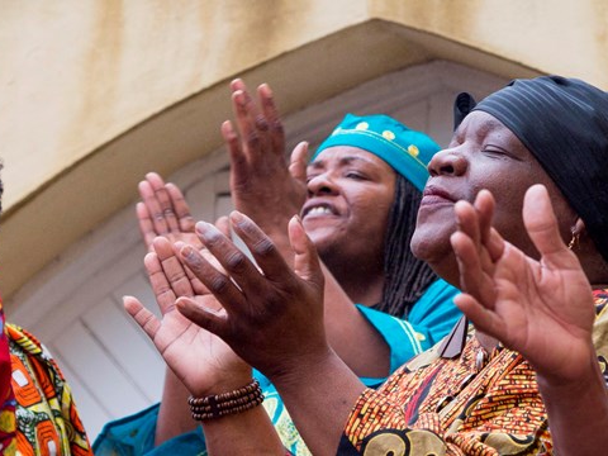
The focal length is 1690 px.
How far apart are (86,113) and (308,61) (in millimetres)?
796

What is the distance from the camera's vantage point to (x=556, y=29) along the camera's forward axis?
535 centimetres

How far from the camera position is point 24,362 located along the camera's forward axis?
3.95 meters

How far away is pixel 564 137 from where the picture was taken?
336 centimetres

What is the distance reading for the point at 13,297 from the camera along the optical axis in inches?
248

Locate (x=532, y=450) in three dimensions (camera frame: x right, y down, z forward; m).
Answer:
(0.40, 0.39, 2.94)

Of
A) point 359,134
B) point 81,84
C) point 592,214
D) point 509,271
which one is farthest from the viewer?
point 81,84

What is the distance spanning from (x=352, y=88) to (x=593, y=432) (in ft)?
11.6

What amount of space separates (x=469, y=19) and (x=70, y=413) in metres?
2.18

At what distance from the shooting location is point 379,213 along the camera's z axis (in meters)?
4.91

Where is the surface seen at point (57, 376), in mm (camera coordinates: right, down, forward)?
(-582, 352, 3997)

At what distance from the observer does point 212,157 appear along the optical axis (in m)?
6.31

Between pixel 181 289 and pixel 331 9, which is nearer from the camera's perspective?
pixel 181 289

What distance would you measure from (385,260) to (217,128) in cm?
142

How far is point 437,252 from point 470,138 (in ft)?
0.90

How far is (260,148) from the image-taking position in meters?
4.13

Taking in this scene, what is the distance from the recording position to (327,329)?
13.9ft

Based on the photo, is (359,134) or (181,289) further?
(359,134)

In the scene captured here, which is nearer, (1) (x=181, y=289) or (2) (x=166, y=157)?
(1) (x=181, y=289)

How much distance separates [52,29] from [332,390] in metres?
3.32

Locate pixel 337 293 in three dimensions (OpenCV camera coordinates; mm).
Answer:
(86, 168, 4351)

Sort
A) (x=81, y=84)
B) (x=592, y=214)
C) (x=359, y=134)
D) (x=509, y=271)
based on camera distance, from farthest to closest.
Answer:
(x=81, y=84), (x=359, y=134), (x=592, y=214), (x=509, y=271)

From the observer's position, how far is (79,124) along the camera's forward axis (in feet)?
19.4
